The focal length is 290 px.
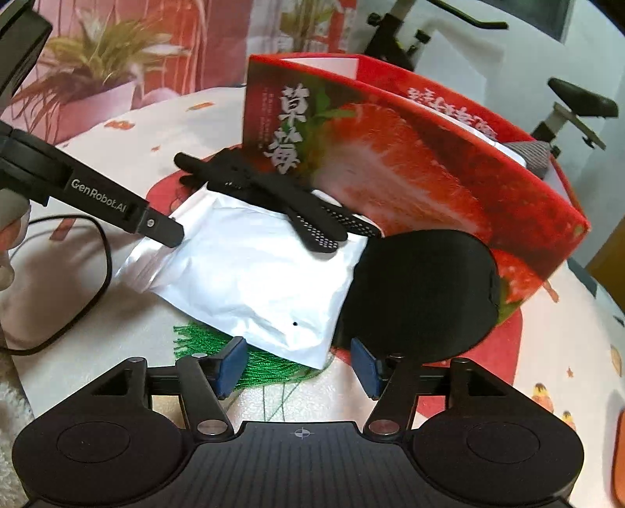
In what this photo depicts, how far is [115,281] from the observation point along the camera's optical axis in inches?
7.49

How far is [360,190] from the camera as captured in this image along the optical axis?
22.8 cm

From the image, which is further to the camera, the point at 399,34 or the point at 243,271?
the point at 399,34

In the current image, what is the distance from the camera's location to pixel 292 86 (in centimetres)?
20.4

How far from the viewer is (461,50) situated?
0.728 meters

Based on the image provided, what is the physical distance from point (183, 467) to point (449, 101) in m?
0.434

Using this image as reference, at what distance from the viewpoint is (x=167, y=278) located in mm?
190

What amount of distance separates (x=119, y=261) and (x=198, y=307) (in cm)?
8.8

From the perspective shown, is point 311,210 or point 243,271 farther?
point 311,210

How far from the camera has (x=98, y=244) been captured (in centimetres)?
21.0

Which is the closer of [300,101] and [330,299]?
[330,299]

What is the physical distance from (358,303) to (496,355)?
14.0cm

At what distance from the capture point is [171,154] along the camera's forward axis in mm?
311

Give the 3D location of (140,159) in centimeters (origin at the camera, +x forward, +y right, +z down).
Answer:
(30.0, -19.2, -14.0)

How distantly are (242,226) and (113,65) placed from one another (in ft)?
1.330

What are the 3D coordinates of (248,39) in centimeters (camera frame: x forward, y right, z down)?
(47.1, -10.6, -50.4)

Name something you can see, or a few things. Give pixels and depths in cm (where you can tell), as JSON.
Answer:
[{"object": "green tasselled cloth", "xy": [265, 370], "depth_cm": 16.7}, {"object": "black rounded case", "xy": [422, 289], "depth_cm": 16.2}, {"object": "white soft pouch", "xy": [250, 270], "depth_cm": 18.9}, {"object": "grey cloth", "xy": [535, 152], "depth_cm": 22.1}, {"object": "red strawberry box", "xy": [410, 164], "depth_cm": 18.7}, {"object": "black cable", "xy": [109, 274]}]

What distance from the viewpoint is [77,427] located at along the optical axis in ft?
0.147
